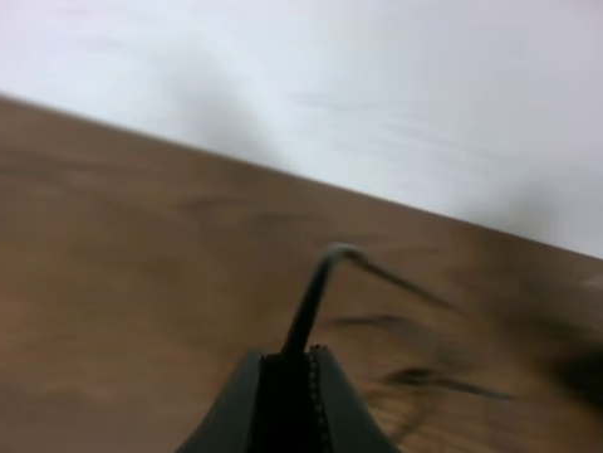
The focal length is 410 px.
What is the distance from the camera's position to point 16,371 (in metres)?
0.402

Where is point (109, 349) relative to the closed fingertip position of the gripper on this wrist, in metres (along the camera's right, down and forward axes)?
(-0.205, 0.099, 0.340)

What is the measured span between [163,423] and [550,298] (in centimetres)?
58.0

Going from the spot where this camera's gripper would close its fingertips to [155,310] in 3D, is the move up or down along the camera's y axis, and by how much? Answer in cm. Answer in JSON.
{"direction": "down", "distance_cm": 6.3}

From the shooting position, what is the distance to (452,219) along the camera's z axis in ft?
2.187

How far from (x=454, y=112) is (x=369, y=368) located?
32.6 centimetres

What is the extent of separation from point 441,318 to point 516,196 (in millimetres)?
216

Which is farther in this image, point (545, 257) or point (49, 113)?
point (545, 257)

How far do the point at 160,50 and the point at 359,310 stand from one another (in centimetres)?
40.2

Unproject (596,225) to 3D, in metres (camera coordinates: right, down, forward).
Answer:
(0.459, -0.001, 0.643)

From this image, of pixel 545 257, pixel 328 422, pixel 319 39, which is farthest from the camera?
pixel 545 257

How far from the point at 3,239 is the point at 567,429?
2.423 ft

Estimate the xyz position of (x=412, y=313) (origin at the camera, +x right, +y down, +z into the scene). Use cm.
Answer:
(15.1, 11.9, 55.8)

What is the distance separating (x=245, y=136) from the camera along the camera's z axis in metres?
0.571

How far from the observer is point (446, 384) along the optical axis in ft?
1.705

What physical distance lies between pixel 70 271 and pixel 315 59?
37.1 centimetres

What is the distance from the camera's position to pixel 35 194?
1.643ft

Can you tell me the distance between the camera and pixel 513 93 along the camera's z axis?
0.461 m

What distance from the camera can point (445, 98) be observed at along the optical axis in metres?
0.478

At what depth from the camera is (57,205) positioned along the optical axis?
0.501 meters

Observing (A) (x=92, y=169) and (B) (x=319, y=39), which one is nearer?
(B) (x=319, y=39)

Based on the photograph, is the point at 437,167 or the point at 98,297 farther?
the point at 437,167

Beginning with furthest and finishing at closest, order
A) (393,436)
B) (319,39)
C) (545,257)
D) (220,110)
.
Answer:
1. (545,257)
2. (220,110)
3. (393,436)
4. (319,39)

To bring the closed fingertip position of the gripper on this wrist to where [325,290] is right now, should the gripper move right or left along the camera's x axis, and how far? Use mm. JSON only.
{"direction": "right", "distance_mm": 35}

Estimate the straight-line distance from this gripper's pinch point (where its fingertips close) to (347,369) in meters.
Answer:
0.428

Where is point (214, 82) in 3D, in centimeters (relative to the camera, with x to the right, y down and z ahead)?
(-10.7, -17.6, 49.7)

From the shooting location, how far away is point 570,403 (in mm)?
553
